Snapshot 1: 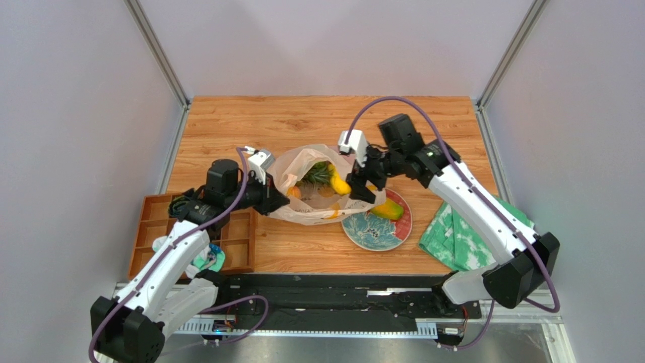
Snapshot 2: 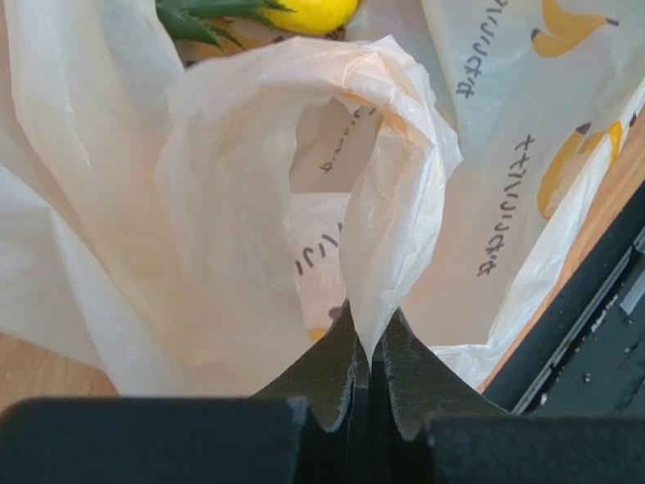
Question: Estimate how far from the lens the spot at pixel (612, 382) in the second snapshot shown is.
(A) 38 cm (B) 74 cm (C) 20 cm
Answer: (A) 38 cm

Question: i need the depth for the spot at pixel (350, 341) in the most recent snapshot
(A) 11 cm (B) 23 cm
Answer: (A) 11 cm

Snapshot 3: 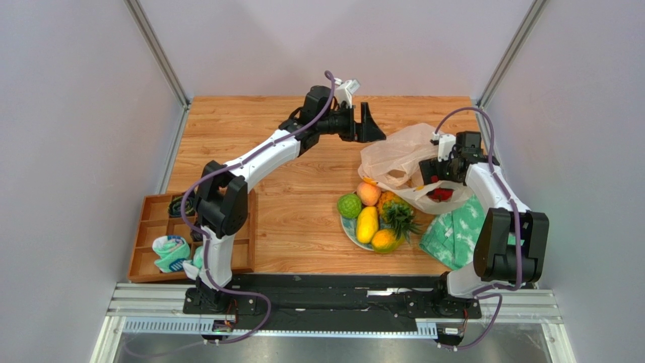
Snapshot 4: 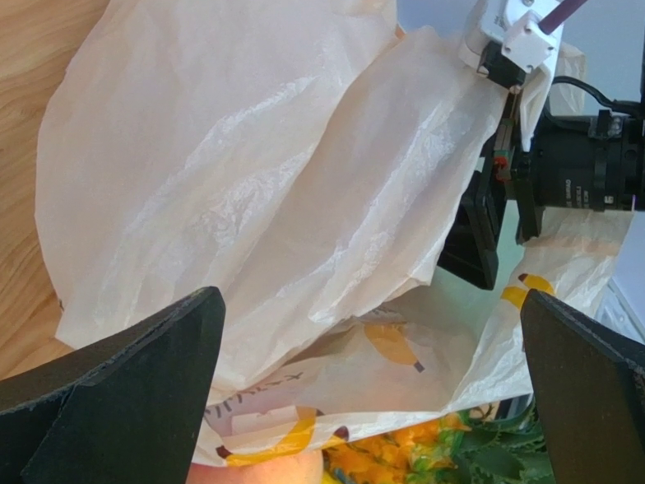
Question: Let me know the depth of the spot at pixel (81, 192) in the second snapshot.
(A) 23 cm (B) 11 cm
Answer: (A) 23 cm

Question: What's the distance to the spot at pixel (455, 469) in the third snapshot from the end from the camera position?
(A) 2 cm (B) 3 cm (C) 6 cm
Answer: (B) 3 cm

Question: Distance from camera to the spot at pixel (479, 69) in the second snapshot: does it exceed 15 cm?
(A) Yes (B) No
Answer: (A) Yes

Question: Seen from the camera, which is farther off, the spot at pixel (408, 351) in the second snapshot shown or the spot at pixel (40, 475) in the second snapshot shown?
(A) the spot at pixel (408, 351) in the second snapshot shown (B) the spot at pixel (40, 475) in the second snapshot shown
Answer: (A) the spot at pixel (408, 351) in the second snapshot shown

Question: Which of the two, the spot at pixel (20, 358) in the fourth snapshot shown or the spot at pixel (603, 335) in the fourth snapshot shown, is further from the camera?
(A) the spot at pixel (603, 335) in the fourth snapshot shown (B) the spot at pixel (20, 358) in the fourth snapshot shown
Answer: (B) the spot at pixel (20, 358) in the fourth snapshot shown

